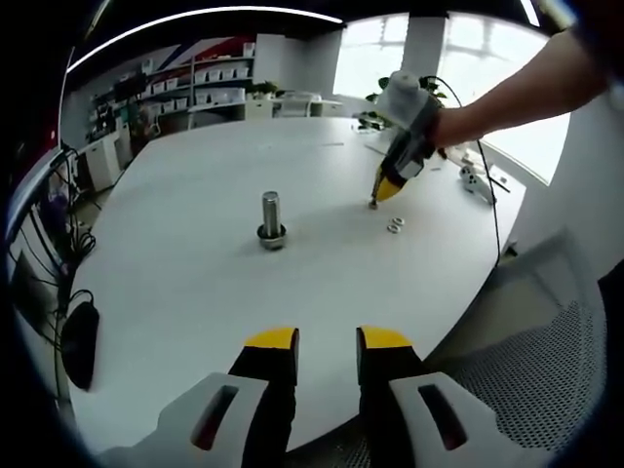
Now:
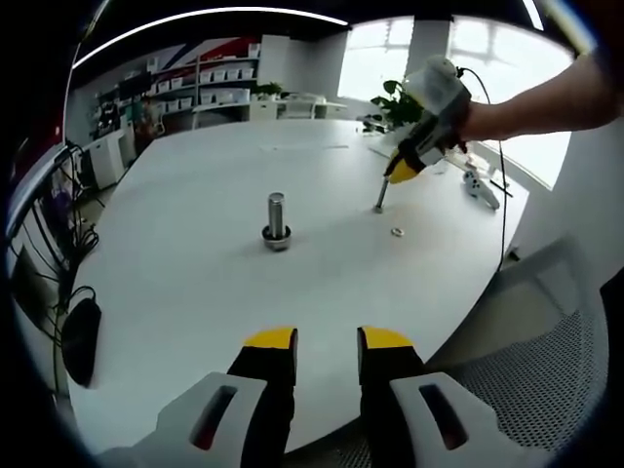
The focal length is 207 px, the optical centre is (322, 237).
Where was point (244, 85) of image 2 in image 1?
[239, 84]
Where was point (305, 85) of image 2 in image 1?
[301, 83]
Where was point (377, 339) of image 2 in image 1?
[376, 340]
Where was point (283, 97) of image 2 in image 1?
[278, 95]
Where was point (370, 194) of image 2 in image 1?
[366, 191]
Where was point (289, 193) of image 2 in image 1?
[283, 191]
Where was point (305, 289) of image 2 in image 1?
[301, 287]
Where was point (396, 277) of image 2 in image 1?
[393, 274]
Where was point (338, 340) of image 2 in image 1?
[335, 339]
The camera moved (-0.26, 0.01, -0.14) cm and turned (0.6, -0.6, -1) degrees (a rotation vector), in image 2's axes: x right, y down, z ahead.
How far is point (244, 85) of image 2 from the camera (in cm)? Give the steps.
In image 1: (239, 84)
Lens distortion: too large to triangulate
Depth ≈ 379.5 cm
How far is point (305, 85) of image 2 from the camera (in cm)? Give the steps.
In image 1: (301, 83)
Lens distortion: too large to triangulate
Depth ≈ 433.0 cm
